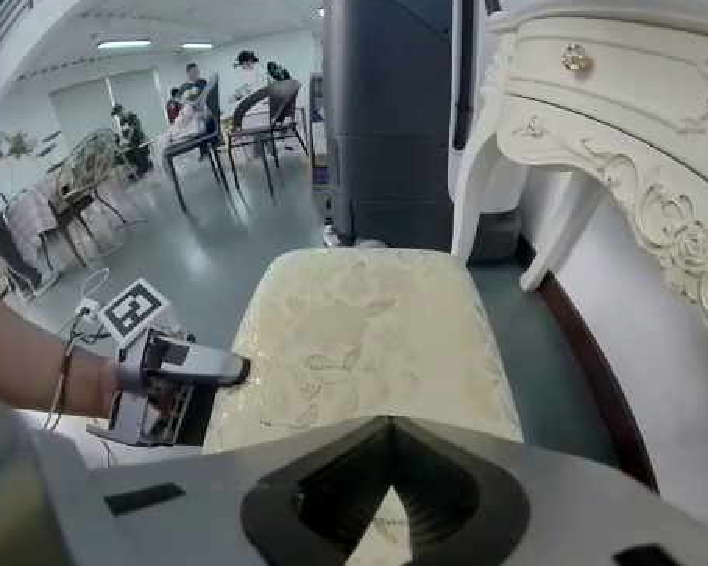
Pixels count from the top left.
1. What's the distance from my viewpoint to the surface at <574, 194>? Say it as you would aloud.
four hundred seventy-seven millimetres
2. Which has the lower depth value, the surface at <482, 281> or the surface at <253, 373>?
the surface at <253, 373>
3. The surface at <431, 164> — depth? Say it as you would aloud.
six hundred twenty-five millimetres
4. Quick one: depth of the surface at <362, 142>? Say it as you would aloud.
six hundred fourteen millimetres
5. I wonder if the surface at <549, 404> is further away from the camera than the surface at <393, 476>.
yes
